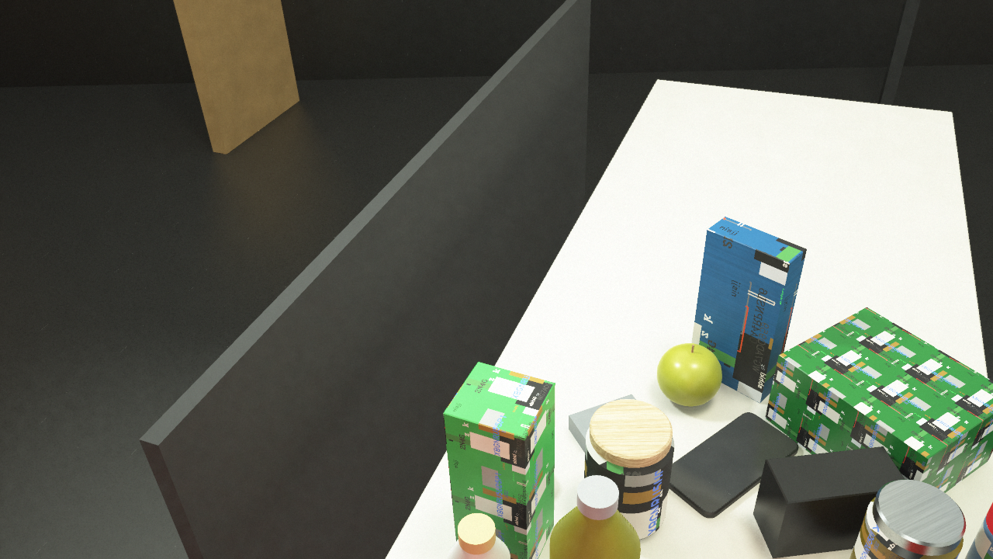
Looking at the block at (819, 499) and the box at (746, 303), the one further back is the box.
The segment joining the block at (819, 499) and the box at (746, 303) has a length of 23.2 centimeters.
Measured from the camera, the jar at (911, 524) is 65.7 centimeters away.
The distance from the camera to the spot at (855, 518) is 75.0 centimeters.
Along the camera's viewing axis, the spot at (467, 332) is 134.1 centimeters out.
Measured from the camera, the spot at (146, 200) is 301.2 centimeters away.
